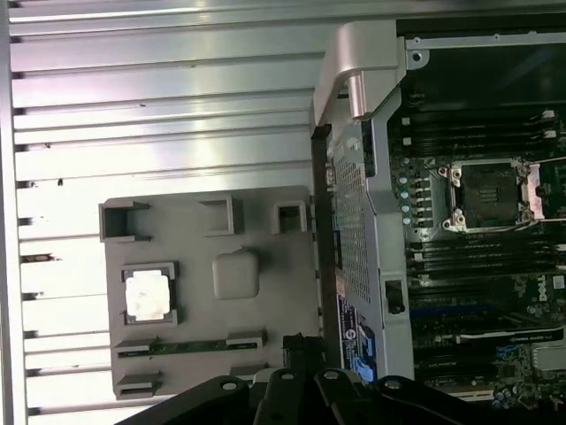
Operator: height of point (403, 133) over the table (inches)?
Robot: 1.1 in
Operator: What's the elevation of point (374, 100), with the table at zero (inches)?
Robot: 6.4 in
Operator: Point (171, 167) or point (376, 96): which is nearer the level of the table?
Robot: point (171, 167)
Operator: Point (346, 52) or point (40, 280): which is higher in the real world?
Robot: point (346, 52)
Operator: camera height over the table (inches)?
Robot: 14.7 in
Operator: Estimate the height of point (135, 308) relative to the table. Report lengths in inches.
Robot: 0.7 in
